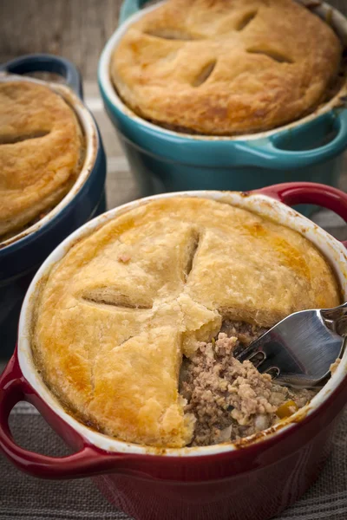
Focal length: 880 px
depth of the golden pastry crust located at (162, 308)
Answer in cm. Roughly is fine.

30

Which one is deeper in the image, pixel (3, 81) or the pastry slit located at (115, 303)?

pixel (3, 81)

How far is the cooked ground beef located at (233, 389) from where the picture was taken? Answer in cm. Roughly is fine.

28

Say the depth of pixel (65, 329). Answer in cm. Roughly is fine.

29

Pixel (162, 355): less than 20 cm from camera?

Nope.

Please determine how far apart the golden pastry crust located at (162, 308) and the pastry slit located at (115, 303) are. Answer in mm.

19

